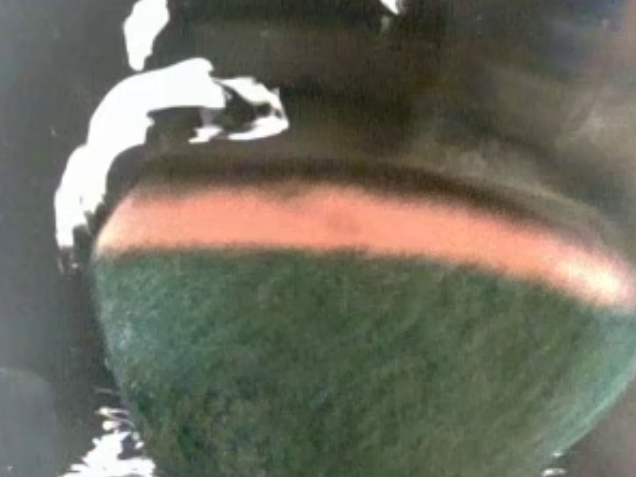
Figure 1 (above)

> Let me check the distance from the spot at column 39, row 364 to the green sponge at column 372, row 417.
Approximately 2.0 inches.
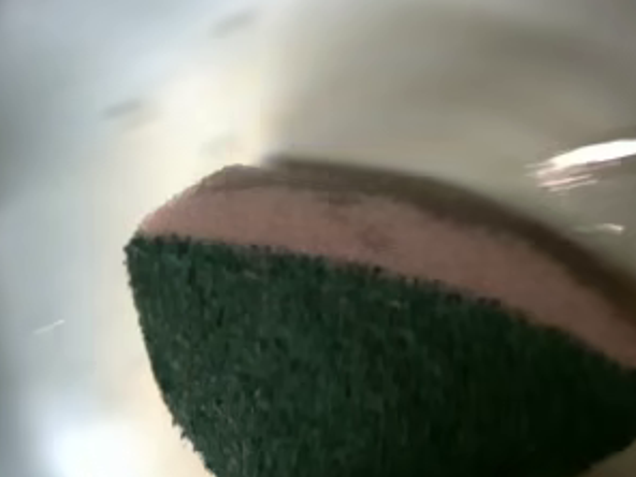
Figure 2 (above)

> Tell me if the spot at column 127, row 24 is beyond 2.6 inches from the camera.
yes
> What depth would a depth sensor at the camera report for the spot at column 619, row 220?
Roughly 3.2 inches from the viewpoint.
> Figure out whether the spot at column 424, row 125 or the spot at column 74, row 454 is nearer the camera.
It's the spot at column 424, row 125.
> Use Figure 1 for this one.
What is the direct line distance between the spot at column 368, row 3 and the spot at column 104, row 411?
My estimate is 2.5 inches.
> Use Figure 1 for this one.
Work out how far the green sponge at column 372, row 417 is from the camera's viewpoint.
2.7 inches or so.
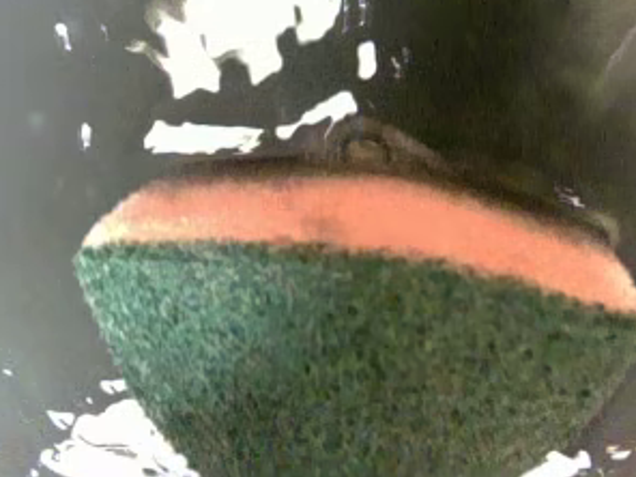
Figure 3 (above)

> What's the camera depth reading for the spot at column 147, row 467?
Somewhere near 4.2 inches.
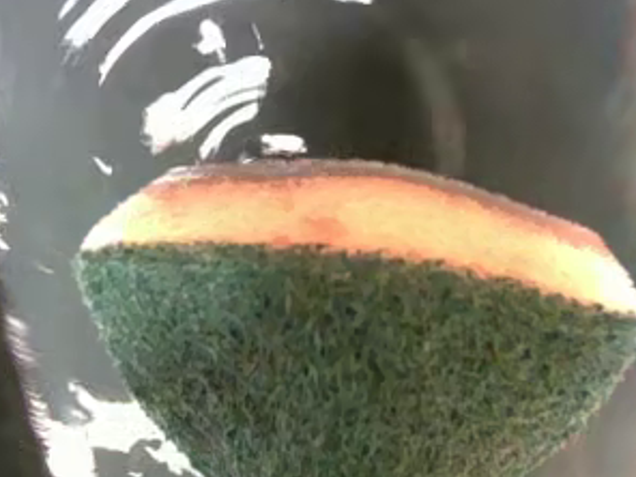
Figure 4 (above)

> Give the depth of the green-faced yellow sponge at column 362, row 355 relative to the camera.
2.6 inches or so.
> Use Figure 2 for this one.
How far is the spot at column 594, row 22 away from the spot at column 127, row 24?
Close to 2.6 inches.
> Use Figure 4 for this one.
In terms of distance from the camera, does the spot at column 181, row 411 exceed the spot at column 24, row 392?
no
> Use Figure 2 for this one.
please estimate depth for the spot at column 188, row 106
Estimated at 4.1 inches.
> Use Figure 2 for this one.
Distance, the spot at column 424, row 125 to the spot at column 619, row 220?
The distance is about 1.0 inches.
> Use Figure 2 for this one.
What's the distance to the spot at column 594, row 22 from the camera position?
3.1 inches.
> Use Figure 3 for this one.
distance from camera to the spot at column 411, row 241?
Looks like 2.6 inches.
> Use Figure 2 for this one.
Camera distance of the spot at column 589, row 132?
The depth is 3.2 inches.
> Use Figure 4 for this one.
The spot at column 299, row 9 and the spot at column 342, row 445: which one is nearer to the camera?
The spot at column 342, row 445 is closer.
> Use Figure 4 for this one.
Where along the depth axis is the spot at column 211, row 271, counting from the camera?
Somewhere near 2.6 inches.
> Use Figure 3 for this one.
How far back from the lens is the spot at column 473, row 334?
2.6 inches.
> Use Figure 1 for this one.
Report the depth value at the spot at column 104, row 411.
Maybe 3.7 inches.
